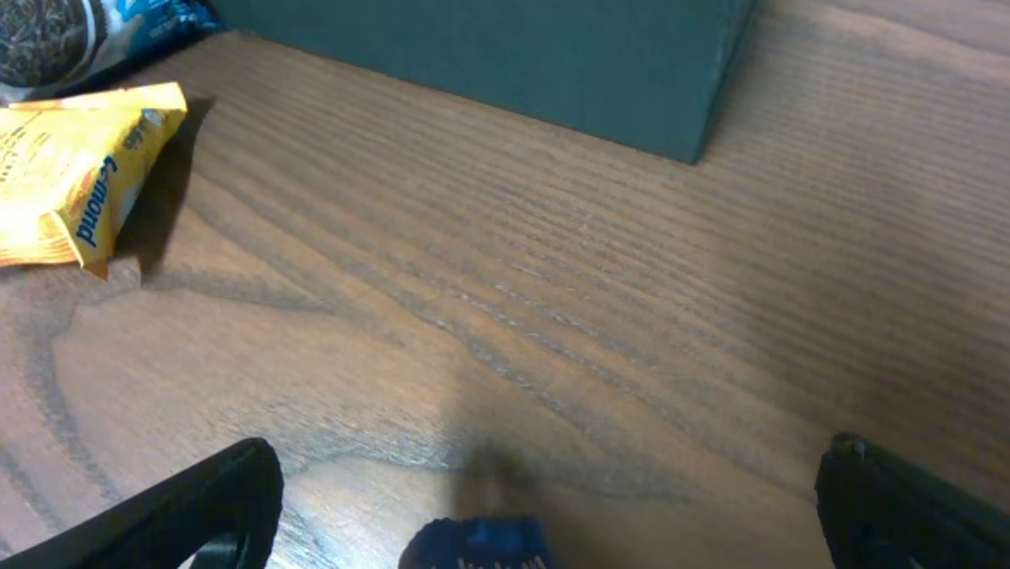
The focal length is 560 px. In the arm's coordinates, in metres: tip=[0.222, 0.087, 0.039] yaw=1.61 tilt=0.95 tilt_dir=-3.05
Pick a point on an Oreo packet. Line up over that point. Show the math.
Oreo packet: pixel (78, 9)
Going straight down, the gripper lands at: (558, 514)
Error right in the picture ≈ -0.170 m
Error up in the picture ≈ 0.162 m
Picture right, in the arm's axes = (cos(yaw), sin(yaw)) = (cos(1.61), sin(1.61)) = (-0.039, 0.999)
Picture up, in the arm's axes = (-sin(yaw), cos(yaw)) = (-0.999, -0.039)
Move = error right × picture right + error up × picture up = -0.170 × (-0.039, 0.999) + 0.162 × (-0.999, -0.039) = (-0.155, -0.176) m
Target = tip + move = (0.222, 0.087) + (-0.155, -0.176) = (0.067, -0.089) m
Distance to move = √((-0.155)² + (-0.176)²) = 0.235 m
Already lined up (within 0.02 m)? 0.235 ≥ 0.02, so no
